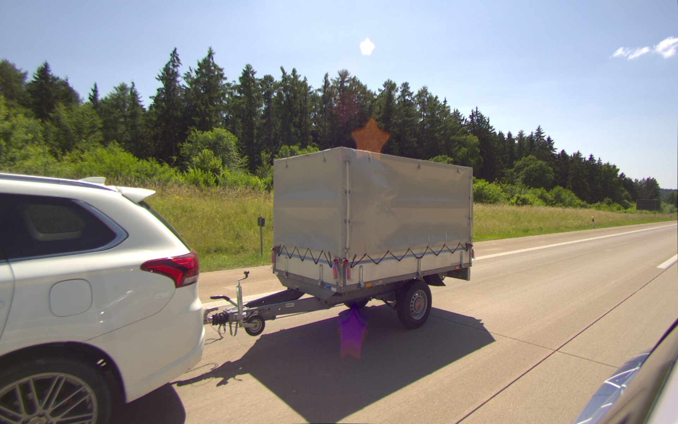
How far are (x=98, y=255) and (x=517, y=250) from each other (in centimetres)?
1316

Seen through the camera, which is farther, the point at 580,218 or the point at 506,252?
the point at 580,218

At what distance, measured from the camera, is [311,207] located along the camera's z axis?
485cm

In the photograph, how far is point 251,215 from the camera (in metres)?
2.92

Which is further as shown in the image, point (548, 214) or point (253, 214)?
point (548, 214)

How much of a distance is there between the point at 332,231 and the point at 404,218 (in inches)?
37.5

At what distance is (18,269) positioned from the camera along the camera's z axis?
71.6 inches

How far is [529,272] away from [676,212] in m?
79.6

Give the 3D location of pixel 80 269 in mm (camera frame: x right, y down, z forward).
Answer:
(-1433, 332, 1977)

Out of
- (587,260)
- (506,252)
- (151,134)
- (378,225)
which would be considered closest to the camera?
(378,225)

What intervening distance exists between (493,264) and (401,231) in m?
6.50

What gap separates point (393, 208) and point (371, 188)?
32cm

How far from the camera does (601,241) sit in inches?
636

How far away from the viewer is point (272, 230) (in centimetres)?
299

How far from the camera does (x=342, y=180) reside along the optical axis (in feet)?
14.4

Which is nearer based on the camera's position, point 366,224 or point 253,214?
point 253,214

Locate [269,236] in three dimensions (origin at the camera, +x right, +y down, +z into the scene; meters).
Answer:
(-0.55, 0.23, 2.98)

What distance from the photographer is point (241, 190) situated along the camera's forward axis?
3.03m

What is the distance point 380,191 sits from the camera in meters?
3.84

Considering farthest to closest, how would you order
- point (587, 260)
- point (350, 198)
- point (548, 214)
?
point (548, 214) → point (587, 260) → point (350, 198)

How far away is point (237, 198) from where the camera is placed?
9.49 ft

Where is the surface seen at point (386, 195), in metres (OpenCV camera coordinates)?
(0.57, -0.13, 3.86)

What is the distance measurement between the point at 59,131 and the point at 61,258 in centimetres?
4406
